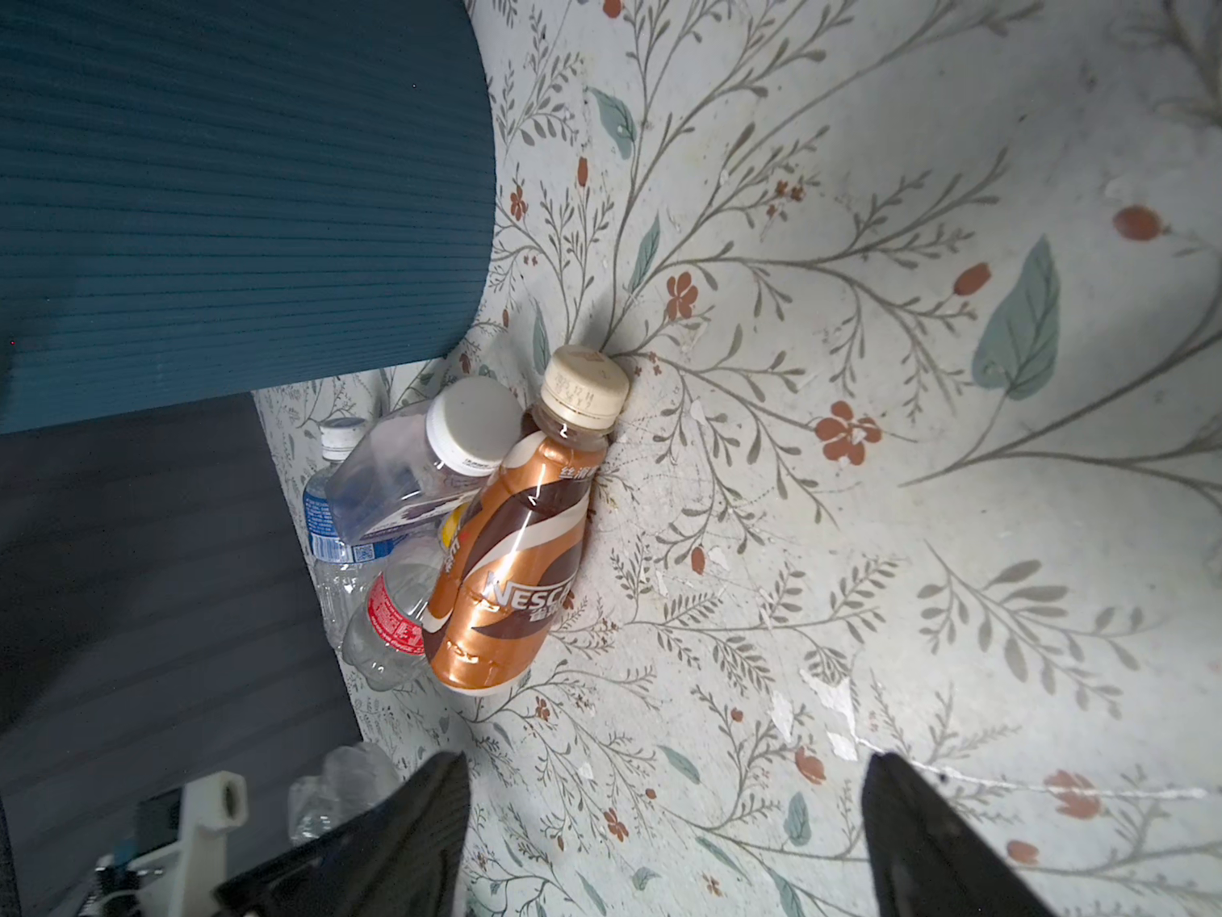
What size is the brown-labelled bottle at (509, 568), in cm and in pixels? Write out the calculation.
True span ≈ 16.3 cm
Edge pixels: (460, 691), (598, 352)
Span in the image = √((598 − 460)² + (691 − 352)²) = 366 px
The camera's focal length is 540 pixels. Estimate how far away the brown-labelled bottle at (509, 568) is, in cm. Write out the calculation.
Distance from the camera = focal length × true span ÷ span in the image = 540 × 16.3 ÷ 366 = 24.0 cm
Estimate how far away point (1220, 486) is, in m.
0.109
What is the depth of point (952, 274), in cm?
13.4
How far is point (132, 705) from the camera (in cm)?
60.5
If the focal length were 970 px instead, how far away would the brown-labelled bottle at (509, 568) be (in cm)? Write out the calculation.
Distance from the camera = focal length × true span ÷ span in the image = 970 × 16.3 ÷ 366 = 43.2 cm
